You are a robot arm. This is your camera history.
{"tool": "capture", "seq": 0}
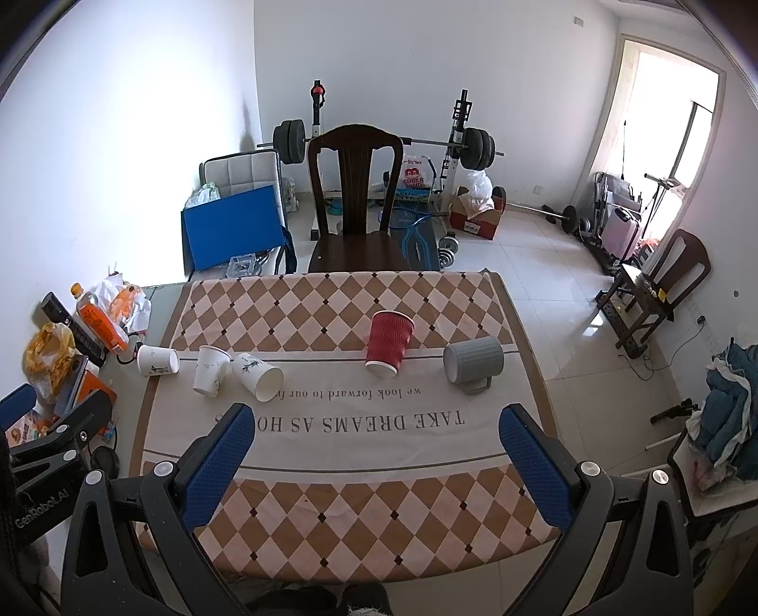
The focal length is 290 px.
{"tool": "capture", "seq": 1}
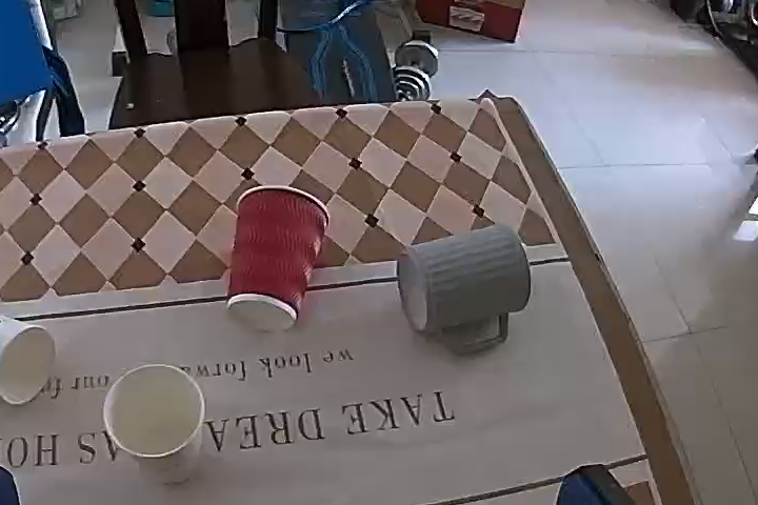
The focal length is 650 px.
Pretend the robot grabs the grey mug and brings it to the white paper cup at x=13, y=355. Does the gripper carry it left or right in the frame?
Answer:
left
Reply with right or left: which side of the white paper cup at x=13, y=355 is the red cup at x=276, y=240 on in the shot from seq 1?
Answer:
right
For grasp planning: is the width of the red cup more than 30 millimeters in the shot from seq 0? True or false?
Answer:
True.
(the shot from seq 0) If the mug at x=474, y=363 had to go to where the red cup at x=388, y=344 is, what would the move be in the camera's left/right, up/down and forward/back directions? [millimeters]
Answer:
159 to the left; 35 up; 23 forward
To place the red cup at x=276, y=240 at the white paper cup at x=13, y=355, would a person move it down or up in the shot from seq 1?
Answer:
down
